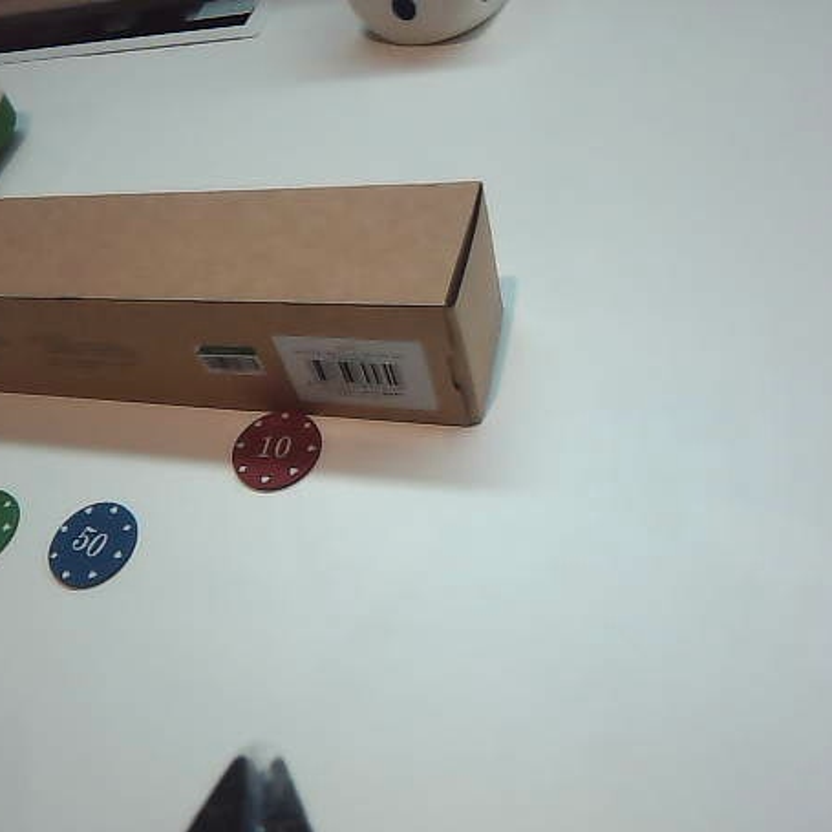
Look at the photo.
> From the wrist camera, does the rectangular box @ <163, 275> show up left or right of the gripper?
The answer is left.
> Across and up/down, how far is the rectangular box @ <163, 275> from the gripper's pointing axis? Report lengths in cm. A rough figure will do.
The gripper should go 6 centimetres to the left and 4 centimetres down.
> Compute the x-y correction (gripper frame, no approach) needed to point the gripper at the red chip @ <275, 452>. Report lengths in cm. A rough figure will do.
The alignment correction needed for the red chip @ <275, 452> in gripper coordinates is 2 centimetres to the left and 11 centimetres down.
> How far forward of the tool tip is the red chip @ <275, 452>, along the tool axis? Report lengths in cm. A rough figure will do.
Roughly 23 centimetres.
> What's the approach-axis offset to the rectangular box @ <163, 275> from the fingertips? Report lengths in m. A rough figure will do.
I'd say 0.25 metres.
